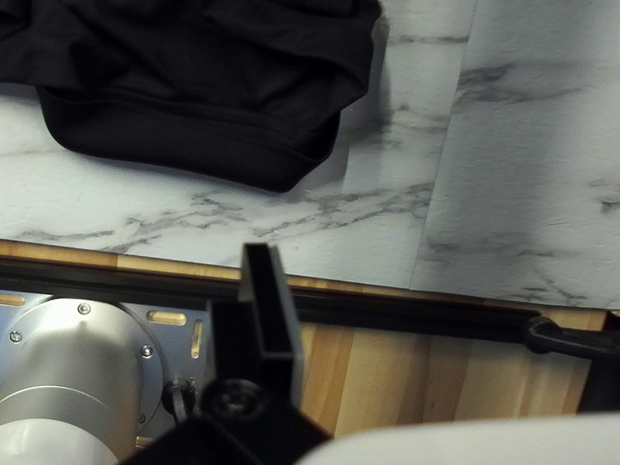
how about the spot at (1,101), is it farther than 20 cm from the camera
=> yes
What depth would a depth sensor at the camera report for the spot at (142,134)? Round it.
=> 44 cm
Quick check: how far is the spot at (142,134) from the spot at (1,101)? Round it.
=> 10 cm
What margin of depth does the spot at (520,271) have over the spot at (197,446)? Round it.
=> 45 cm
Say which is nearer to the lens: the spot at (269,193) or the spot at (33,39).
=> the spot at (33,39)
